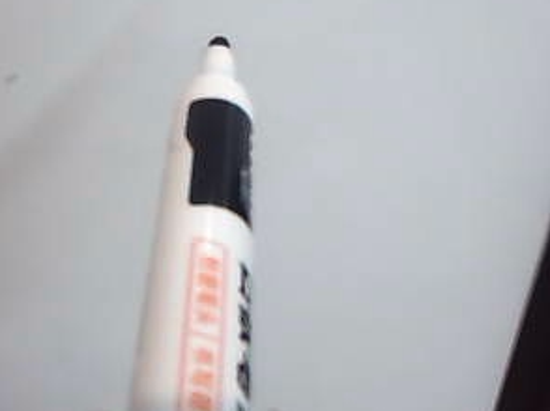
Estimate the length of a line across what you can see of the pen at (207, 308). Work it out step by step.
Real span ≈ 1.4 cm
Edge pixels: (147, 304), (250, 311)
Span in the image = sqrt((250 - 147)^2 + (311 - 304)^2) = 103 px
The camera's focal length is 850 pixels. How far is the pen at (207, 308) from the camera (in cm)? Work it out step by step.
Distance from the camera = focal length * real span / span in the image = 850 * 1.4 / 103 = 11.6 cm
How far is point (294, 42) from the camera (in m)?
0.299
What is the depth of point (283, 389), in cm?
38.7
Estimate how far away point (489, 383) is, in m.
0.373
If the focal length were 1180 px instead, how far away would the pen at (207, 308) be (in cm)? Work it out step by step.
Distance from the camera = focal length * real span / span in the image = 1180 * 1.4 / 103 = 16.0 cm
